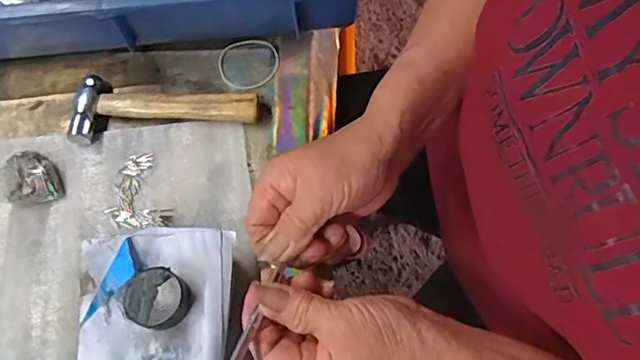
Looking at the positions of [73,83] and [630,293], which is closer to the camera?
[630,293]

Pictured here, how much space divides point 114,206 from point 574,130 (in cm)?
34.4

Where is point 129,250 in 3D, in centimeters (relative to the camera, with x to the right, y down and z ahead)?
(-13.2, 4.9, 37.7)

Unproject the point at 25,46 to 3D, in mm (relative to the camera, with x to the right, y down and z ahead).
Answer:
(-254, -116, 472)

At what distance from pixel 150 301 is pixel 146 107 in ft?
0.59

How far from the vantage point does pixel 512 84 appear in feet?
0.94

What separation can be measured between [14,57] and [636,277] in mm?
501

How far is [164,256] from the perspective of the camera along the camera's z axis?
38.3cm

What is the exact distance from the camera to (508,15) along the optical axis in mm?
294

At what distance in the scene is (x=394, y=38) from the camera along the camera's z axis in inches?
42.69

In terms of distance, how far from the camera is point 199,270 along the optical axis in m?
0.38

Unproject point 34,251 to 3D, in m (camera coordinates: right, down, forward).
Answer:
(-0.222, 0.056, 0.424)

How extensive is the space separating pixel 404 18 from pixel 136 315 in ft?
2.95

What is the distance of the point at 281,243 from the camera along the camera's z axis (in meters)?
0.32

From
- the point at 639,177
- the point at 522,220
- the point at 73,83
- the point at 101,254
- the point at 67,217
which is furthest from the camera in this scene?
the point at 73,83

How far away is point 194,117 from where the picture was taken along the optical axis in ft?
1.51

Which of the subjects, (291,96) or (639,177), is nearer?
(639,177)

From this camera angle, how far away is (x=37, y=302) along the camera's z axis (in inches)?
16.03

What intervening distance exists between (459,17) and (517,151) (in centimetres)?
10.7

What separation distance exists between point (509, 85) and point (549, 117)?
0.03 m

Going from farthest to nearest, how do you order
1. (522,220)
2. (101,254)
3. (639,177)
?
(101,254)
(522,220)
(639,177)

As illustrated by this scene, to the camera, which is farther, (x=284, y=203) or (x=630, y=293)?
(x=284, y=203)

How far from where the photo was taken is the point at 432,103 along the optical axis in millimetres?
345
